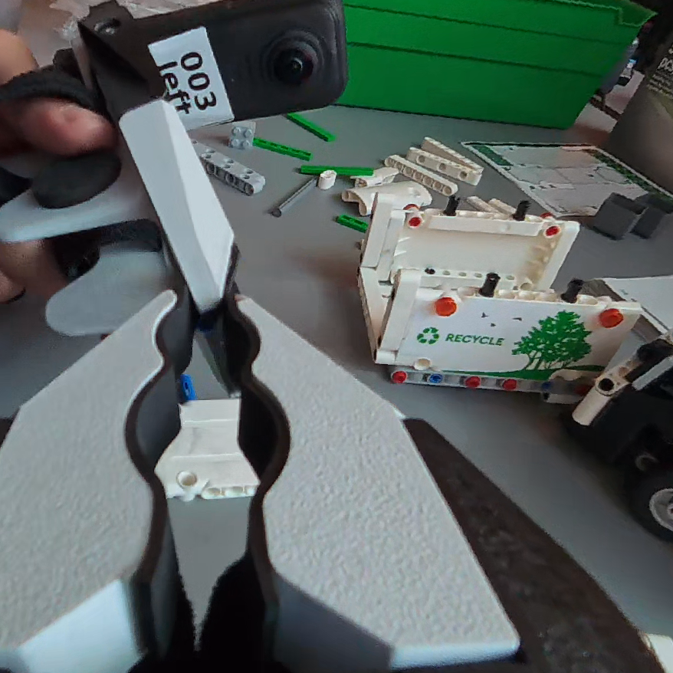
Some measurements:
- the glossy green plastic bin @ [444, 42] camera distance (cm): 53.0
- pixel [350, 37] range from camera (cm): 50.2
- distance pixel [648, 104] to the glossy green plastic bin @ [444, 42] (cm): 17.9
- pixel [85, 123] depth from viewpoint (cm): 16.1
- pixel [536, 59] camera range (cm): 56.8
